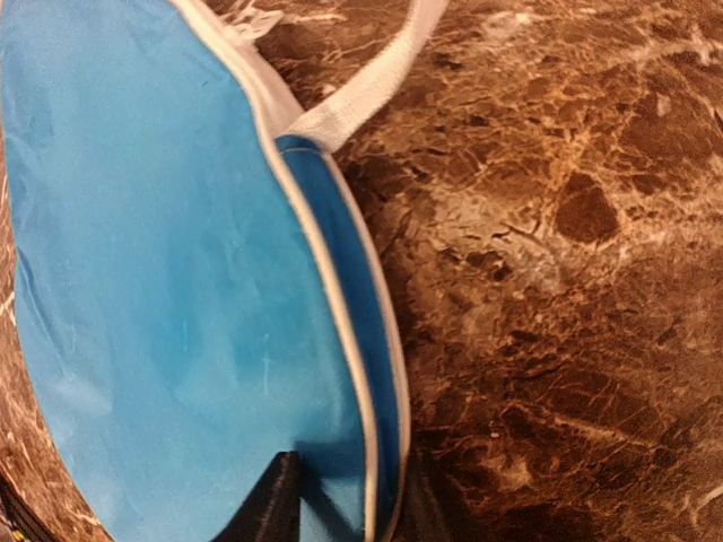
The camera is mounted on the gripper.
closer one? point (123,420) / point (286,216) point (286,216)
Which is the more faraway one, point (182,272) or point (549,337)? point (182,272)
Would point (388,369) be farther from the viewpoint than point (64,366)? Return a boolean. false
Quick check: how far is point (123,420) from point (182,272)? 8.5 centimeters
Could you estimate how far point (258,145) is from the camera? 10.1 centimeters
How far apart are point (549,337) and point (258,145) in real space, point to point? 9.1 centimeters
